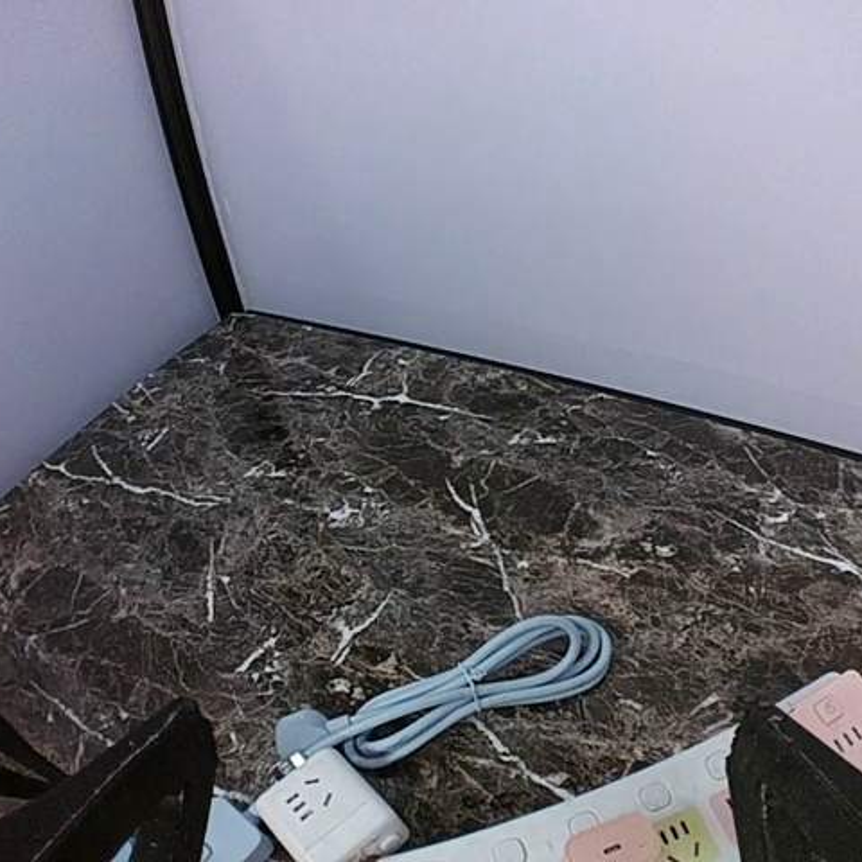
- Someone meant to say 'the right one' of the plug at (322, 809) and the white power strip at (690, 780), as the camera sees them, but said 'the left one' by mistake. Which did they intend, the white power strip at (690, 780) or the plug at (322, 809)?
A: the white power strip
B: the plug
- A
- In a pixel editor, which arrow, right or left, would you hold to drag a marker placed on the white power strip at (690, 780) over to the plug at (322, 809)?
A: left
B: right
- A
